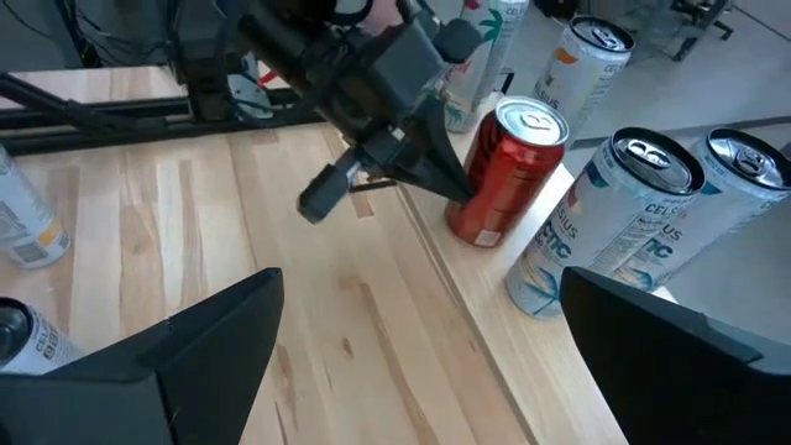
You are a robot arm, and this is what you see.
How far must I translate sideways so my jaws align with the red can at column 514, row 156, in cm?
right 7.3cm
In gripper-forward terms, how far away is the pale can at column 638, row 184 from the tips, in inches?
roughly 4.3in
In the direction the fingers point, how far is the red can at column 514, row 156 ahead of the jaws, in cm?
roughly 17.9cm
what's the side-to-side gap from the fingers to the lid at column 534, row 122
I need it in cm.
right 8.9cm
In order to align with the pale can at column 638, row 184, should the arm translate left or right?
right
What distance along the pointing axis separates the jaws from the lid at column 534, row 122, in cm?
roughly 19.5cm
